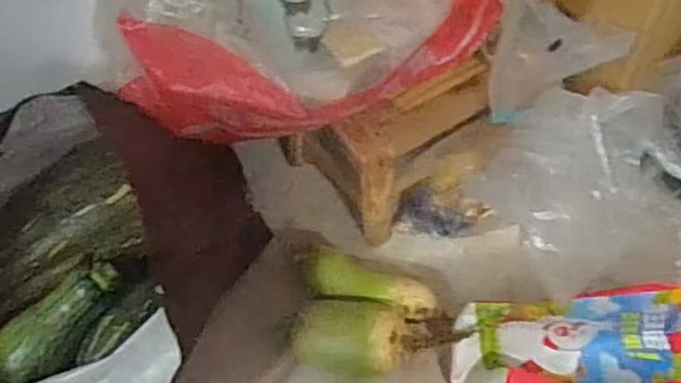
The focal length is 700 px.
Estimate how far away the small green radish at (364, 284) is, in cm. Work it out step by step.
Opposite edges: (301, 265), (437, 298)
True size ≈ 17.4 cm
Size in the image = √((437 - 301)² + (298 - 265)²) = 140 px
Depth = focal length · true size / size in the image = 700 · 17.4 / 140 = 87.0 cm
